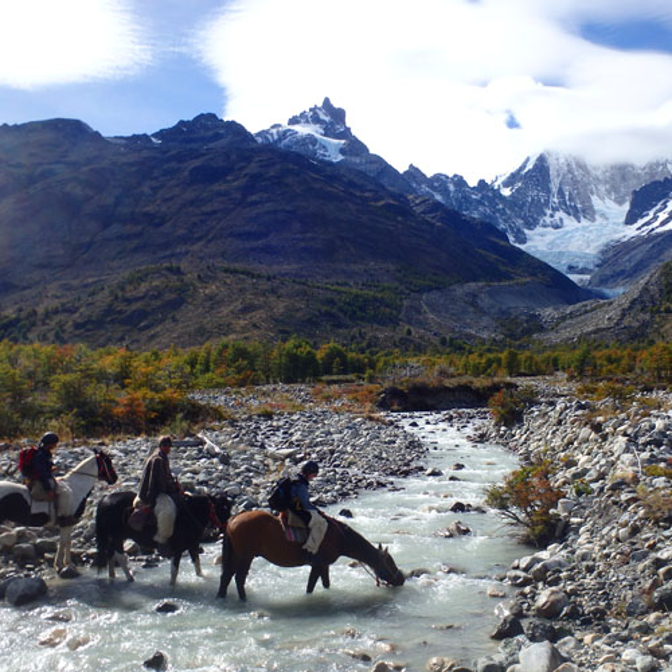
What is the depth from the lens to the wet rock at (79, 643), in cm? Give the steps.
Edge pixels: (66, 647), (88, 636)
True size parallel to the image plane ~ 32.7 cm
Size in pixels = sqrt((88 - 66)**2 + (647 - 636)**2) = 25 px
Focal length ~ 640 px
Depth = focal length * true size / size in pixels = 640 * 32.7 / 25 = 837.1 cm
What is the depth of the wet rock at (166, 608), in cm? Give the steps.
Edge pixels: (155, 607), (179, 608)
True size parallel to the image plane ~ 36.7 cm
Size in pixels = sqrt((179 - 155)**2 + (608 - 607)**2) = 24 px
Depth = focal length * true size / size in pixels = 640 * 36.7 / 24 = 978.7 cm
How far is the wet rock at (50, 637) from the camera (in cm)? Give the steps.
Edge pixels: (40, 646), (66, 629)
True size parallel to the image plane ~ 40.6 cm
Size in pixels = sqrt((66 - 40)**2 + (646 - 629)**2) = 31 px
Depth = focal length * true size / size in pixels = 640 * 40.6 / 31 = 838.2 cm
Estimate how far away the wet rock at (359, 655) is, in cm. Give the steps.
Edge pixels: (343, 652), (372, 659)
True size parallel to the image plane ~ 38.1 cm
Size in pixels = sqrt((372 - 343)**2 + (659 - 652)**2) = 30 px
Depth = focal length * true size / size in pixels = 640 * 38.1 / 30 = 812.8 cm
